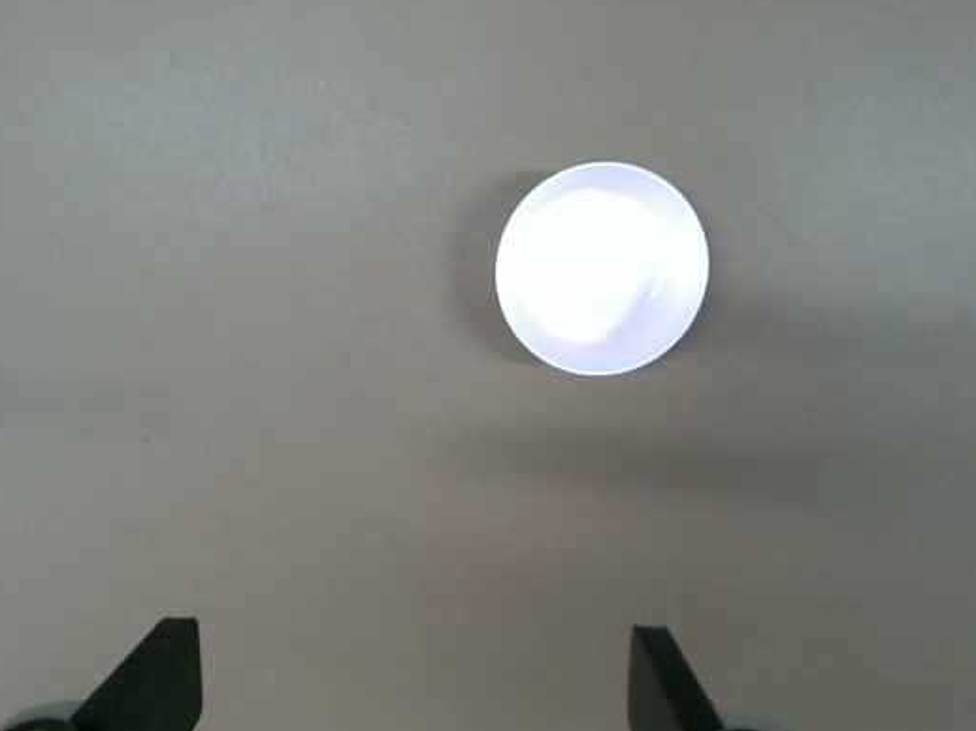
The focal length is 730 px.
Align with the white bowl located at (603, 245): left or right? right
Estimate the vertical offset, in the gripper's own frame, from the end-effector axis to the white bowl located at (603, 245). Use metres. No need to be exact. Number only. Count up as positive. 0.12
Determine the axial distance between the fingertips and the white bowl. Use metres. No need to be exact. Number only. 0.29
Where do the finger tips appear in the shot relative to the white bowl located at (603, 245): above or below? below
